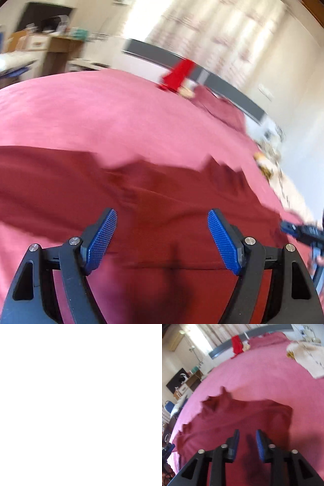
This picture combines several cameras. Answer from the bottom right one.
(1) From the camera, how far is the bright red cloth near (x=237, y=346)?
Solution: about 1241 millimetres
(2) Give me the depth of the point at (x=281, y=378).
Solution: about 193 millimetres
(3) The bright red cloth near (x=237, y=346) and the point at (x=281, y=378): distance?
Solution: about 1557 millimetres
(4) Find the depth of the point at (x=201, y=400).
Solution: about 389 millimetres
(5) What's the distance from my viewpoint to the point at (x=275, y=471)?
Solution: about 35 millimetres
